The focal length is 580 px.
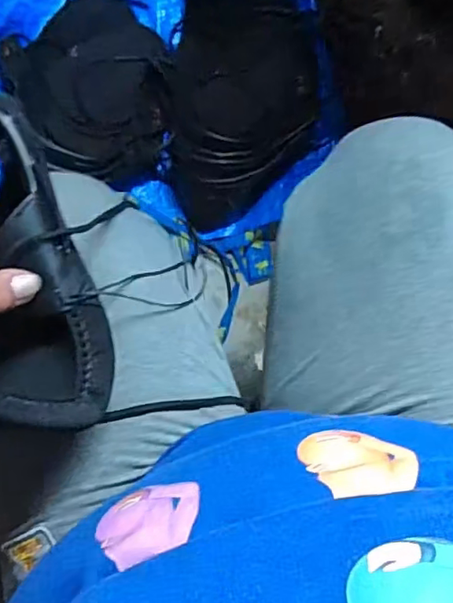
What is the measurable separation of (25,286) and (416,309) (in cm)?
24.4

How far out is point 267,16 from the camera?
0.778 meters

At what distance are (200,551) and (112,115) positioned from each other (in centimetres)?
69.8

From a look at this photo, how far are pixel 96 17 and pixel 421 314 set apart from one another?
2.179ft

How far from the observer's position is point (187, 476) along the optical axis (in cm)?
26.8

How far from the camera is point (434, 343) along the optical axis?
14.77 inches

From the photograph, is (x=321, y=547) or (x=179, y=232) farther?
(x=179, y=232)

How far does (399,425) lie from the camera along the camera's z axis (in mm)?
282

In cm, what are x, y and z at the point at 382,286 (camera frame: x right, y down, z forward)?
(10.6, -0.9, 39.1)

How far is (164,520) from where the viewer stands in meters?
0.246

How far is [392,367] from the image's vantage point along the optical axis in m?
0.379

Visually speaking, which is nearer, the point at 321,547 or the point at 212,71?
the point at 321,547

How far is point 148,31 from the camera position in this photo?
0.827m

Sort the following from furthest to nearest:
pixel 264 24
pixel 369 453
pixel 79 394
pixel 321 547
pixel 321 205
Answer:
pixel 264 24, pixel 321 205, pixel 79 394, pixel 369 453, pixel 321 547

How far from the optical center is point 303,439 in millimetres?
270

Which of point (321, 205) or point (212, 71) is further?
point (212, 71)

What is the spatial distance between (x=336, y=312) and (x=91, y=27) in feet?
2.021

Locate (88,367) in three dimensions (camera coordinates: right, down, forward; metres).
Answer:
(-0.080, 0.039, 0.336)

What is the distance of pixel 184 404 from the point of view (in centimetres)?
38.9

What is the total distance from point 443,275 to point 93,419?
0.243 m

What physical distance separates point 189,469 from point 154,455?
0.097m

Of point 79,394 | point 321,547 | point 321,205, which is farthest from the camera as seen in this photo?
point 321,205

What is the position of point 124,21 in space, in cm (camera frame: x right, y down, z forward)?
(-13.5, -37.3, 82.9)
